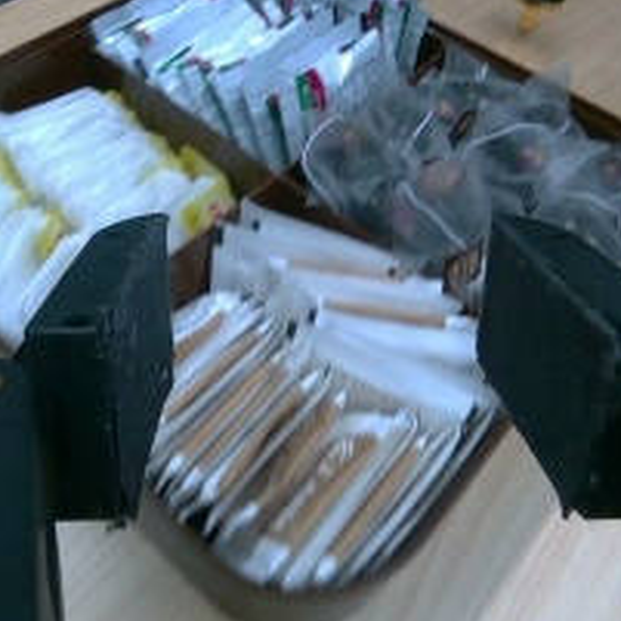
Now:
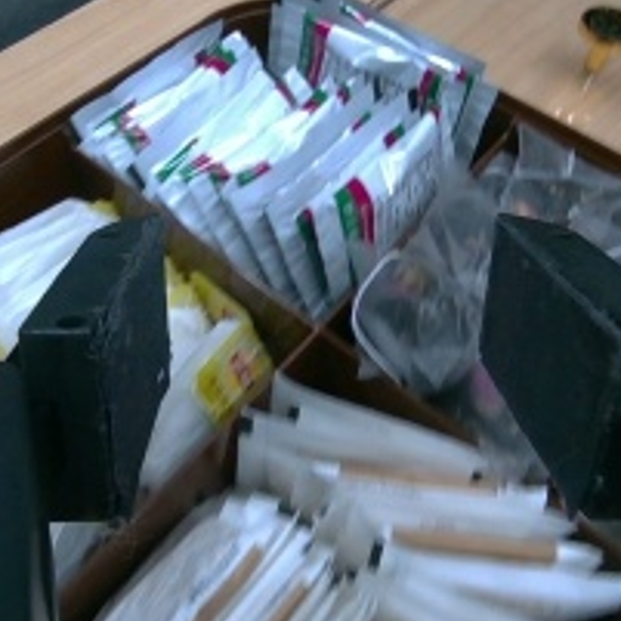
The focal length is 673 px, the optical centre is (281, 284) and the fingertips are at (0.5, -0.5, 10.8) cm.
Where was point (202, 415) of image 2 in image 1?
[185, 242]
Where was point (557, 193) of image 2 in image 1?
[471, 92]
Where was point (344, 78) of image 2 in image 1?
[310, 5]
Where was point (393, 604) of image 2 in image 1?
[322, 347]
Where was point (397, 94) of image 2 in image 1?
[350, 17]
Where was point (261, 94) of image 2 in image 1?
[243, 17]
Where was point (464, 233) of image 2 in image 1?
[394, 113]
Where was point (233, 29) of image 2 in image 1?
out of view
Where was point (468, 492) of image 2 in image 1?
[383, 281]
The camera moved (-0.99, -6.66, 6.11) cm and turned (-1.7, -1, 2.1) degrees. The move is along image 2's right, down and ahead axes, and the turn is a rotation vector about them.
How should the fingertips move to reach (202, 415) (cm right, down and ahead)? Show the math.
Match in image 1: (185, 242)
Lens distortion: small
Corrected for the turn = (185, 242) rotated by (1.7, 1, -2.1) degrees = (195, 225)
Disparity in y = 225 − 415 = -190 px
Pixels from centre = 225 − 284 = -59 px
Depth = (focal length × move down − pixels from centre × move ahead) ÷ disparity = (673 × (-6.66) − (-59) × 6.11) ÷ (-190) = (-4482.18 − (-360.49)) ÷ (-190) = -4121.69 ÷ (-190) = 21.7 cm
Right of the camera = (x − centre x) × depth ÷ focal length = (202 − 281) × 21.7 ÷ 673 = -2.5 cm
Down from the camera = (y − centre y) × depth ÷ focal length = (415 − 284) × 21.7 ÷ 673 = 4.2 cm
Offset = (right, down, depth) − fingertips = (-2.5, 4.2, 21.7) − (0.5, -0.5, 10.8) = (-3.0, 4.7, 10.9) cm
Is that point where the fingertips would close? no
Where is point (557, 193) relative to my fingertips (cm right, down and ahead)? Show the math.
Match in image 1: (471, 92)
Lens distortion: small
Corrected for the turn = (471, 92) rotated by (1.7, 1, -2.1) degrees = (478, 62)
Disparity in y = 62 − 193 = -131 px
Pixels from centre = 62 − 284 = -222 px
Depth = (focal length × move down − pixels from centre × move ahead) ÷ disparity = (673 × (-6.66) − (-222) × 6.11) ÷ (-131) = (-4482.18 − (-1356.42)) ÷ (-131) = -3125.76 ÷ (-131) = 23.9 cm
Right of the camera = (x − centre x) × depth ÷ focal length = (557 − 281) × 23.9 ÷ 673 = 9.8 cm
Down from the camera = (y − centre y) × depth ÷ focal length = (193 − 284) × 23.9 ÷ 673 = -3.2 cm
Offset = (right, down, depth) − fingertips = (9.8, -3.2, 23.9) − (0.5, -0.5, 10.8) = (9.3, -2.7, 13.1) cm
Is that point where the fingertips would close? no
